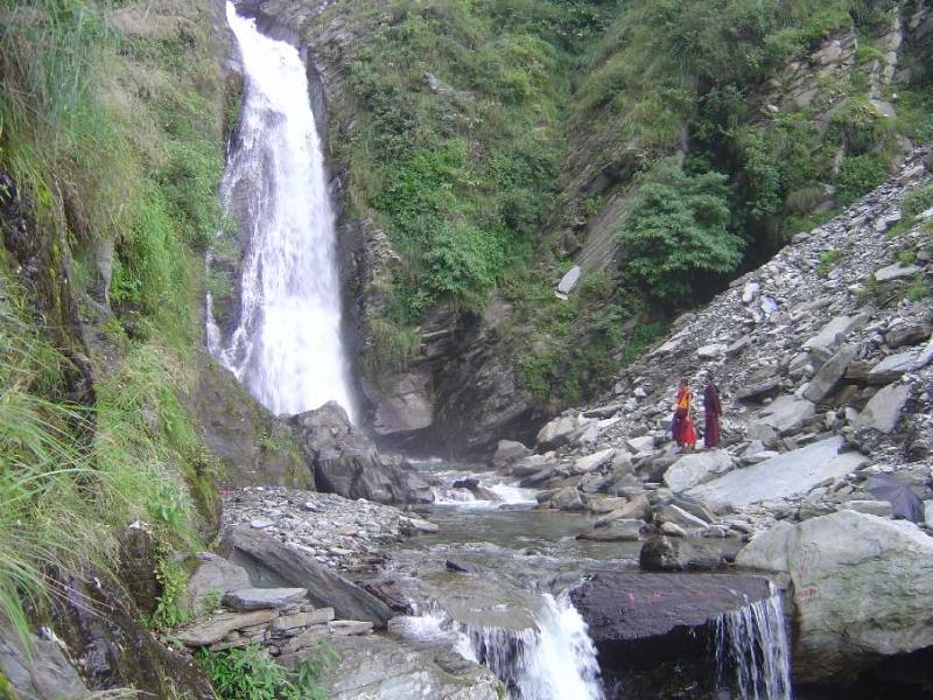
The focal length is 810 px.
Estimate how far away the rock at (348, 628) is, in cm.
585.2
